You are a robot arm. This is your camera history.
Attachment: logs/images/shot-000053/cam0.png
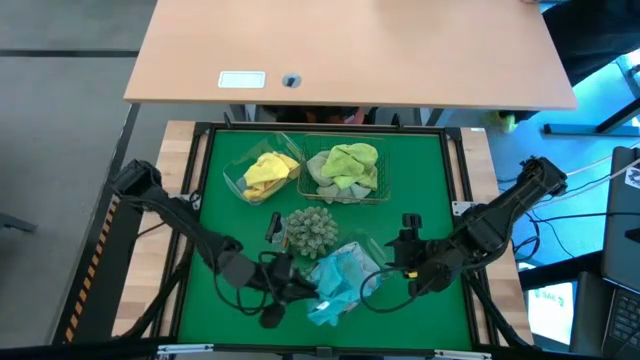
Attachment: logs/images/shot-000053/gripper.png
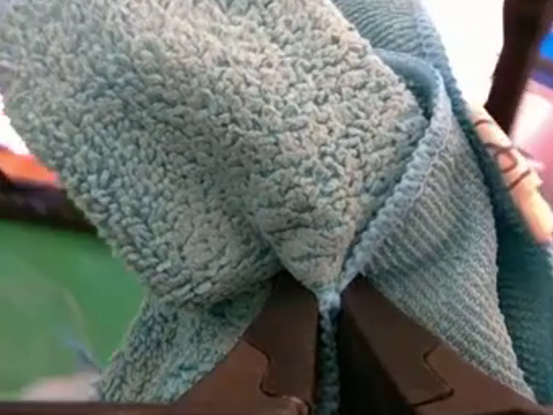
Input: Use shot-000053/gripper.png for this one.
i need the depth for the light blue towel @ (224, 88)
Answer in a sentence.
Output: From the lens, the light blue towel @ (224, 88) is about 0.094 metres away.
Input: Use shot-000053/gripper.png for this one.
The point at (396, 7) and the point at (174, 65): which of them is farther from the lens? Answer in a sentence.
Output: Depth comparison of the point at (396, 7) and the point at (174, 65): the farther is the point at (396, 7).
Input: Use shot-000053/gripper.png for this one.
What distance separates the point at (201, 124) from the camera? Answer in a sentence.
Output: The point at (201, 124) lies at roughly 0.096 metres from the camera.
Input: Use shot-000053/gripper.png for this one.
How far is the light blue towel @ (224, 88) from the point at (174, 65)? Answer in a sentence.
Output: The real-world distance between the light blue towel @ (224, 88) and the point at (174, 65) is approximately 0.010 metres.
